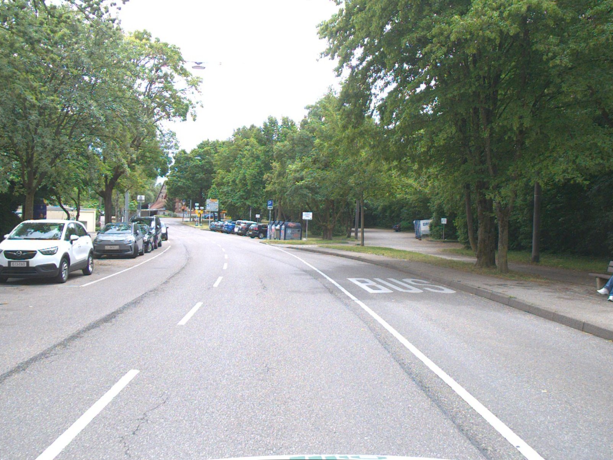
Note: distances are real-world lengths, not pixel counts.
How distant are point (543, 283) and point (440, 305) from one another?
5979 mm

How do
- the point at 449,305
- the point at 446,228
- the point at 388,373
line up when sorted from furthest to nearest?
1. the point at 446,228
2. the point at 449,305
3. the point at 388,373

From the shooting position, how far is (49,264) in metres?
15.5

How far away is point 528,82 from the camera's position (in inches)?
756

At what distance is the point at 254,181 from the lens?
233ft

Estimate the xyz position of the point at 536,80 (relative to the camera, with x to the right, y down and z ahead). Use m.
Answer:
(7.30, -4.52, 19.64)

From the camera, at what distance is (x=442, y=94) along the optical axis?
61.3ft

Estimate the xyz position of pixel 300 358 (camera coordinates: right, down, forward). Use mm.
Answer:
(-71, 1454, 7357)

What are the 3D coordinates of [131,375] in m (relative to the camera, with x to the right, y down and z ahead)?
(-1.80, 1.42, 6.36)

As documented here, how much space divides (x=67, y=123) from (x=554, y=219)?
23.3 metres

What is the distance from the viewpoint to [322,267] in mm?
23009

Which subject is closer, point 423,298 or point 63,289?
point 423,298

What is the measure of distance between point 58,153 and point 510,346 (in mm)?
20817

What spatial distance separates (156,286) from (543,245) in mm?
24613

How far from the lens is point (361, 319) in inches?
408

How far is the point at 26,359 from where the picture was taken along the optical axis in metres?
7.13

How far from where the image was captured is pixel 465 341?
8.57 m

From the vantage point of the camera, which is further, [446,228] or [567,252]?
[446,228]

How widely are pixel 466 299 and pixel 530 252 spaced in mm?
22471

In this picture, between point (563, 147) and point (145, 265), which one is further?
point (145, 265)

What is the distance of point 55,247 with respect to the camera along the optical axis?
622 inches

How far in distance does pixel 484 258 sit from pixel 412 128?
5.30m

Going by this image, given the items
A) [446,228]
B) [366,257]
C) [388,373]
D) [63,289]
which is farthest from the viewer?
[446,228]
